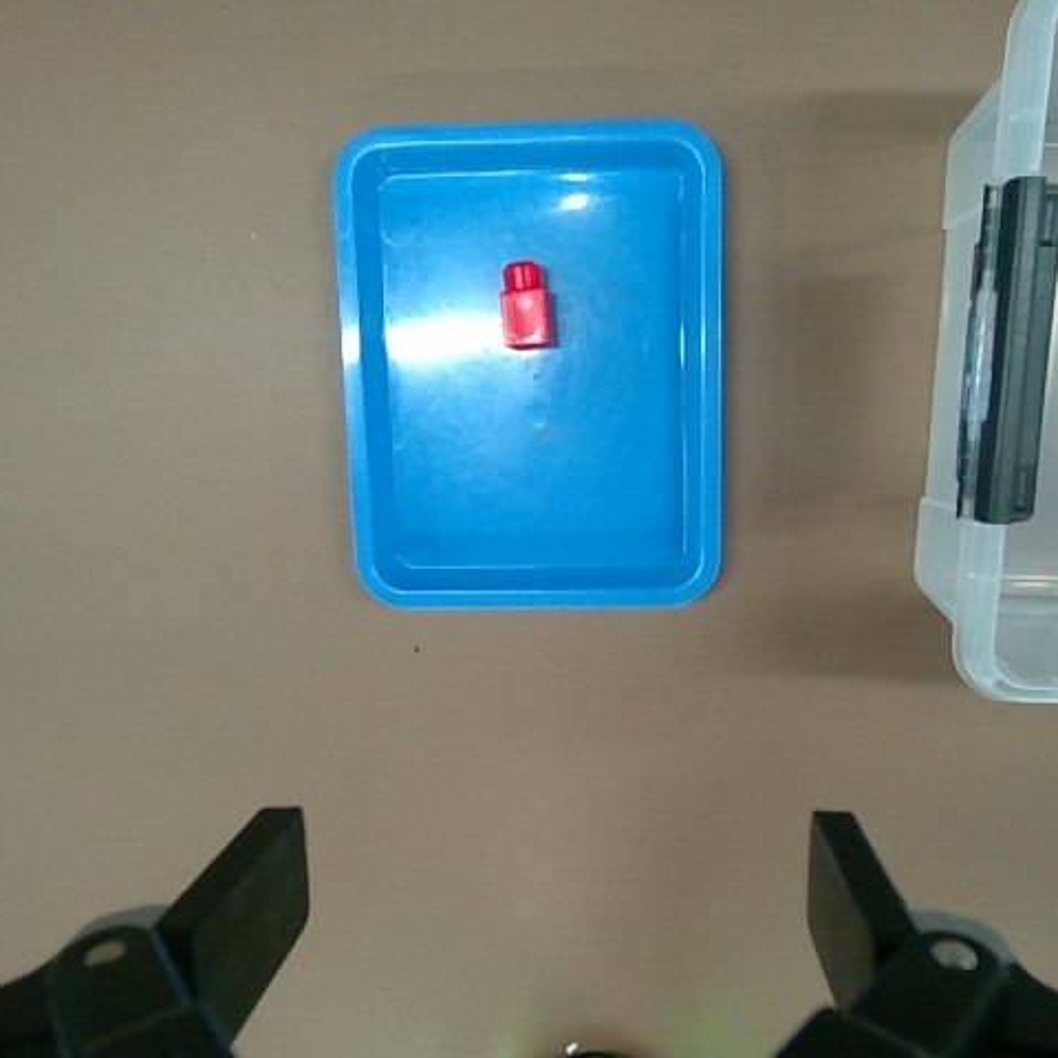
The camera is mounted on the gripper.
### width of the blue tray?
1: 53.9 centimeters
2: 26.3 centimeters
2

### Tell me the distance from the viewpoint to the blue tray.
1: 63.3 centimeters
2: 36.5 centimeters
1

